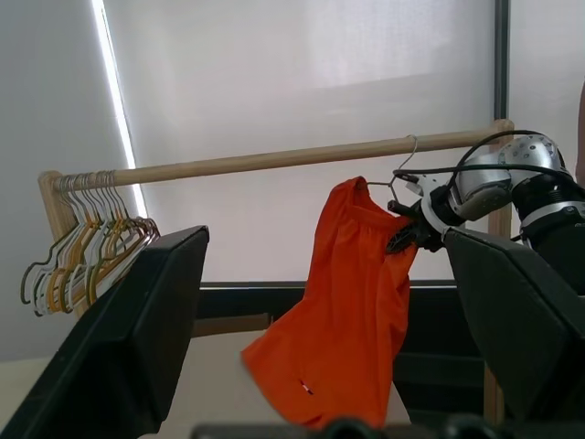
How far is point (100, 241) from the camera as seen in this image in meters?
0.692

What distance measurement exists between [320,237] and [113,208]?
41.2cm

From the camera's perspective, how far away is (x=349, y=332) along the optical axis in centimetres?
56.7

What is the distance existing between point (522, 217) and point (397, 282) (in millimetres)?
193

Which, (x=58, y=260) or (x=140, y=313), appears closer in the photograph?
(x=140, y=313)

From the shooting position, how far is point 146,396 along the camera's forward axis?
6.8cm

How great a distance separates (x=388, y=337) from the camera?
0.497 meters

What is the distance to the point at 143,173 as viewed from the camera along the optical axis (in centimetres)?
67.6

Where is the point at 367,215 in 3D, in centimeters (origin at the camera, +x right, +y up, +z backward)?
(12.3, 0.6, -58.3)

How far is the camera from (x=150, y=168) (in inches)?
26.85

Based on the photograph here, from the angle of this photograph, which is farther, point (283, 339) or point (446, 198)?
point (283, 339)

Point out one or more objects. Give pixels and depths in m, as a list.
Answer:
- wooden rail [275,160]: 0.675 m

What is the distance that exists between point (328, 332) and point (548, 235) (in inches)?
14.16

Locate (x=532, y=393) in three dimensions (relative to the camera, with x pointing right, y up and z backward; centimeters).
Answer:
(4.6, -3.4, -6.8)

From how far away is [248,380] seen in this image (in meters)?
0.576

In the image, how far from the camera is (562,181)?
0.346 meters

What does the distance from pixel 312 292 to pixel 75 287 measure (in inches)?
15.82

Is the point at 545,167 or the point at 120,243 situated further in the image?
the point at 120,243
